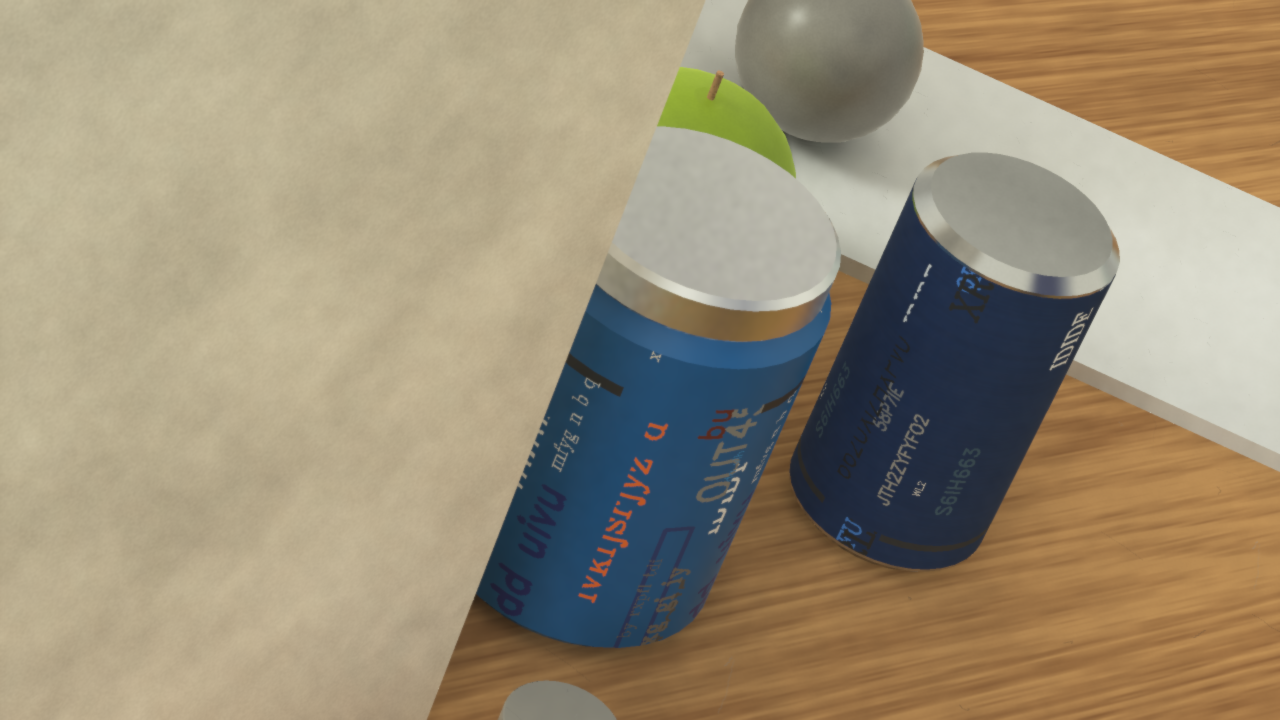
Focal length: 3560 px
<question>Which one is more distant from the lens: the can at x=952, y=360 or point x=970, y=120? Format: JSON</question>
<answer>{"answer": "point x=970, y=120"}</answer>
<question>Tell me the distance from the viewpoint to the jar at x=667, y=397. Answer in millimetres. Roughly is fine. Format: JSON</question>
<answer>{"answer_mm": 975}</answer>
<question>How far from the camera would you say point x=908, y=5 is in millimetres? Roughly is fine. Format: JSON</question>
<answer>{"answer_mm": 1245}</answer>
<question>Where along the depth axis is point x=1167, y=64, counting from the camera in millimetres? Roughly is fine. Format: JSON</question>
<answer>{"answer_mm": 1405}</answer>
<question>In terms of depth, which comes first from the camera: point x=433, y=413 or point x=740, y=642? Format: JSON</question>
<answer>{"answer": "point x=433, y=413"}</answer>
